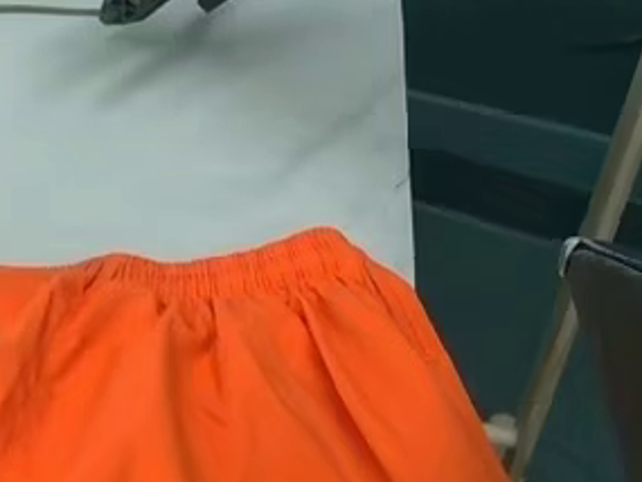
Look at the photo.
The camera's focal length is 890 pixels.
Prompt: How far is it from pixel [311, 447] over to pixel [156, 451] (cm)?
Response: Approx. 5.3cm

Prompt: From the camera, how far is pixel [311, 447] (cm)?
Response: Approx. 29.7cm

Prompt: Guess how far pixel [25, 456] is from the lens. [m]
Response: Approx. 0.273m

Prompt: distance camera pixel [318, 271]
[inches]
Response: Approx. 13.8in

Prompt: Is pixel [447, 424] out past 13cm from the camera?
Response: Yep

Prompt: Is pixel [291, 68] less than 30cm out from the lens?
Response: Nope

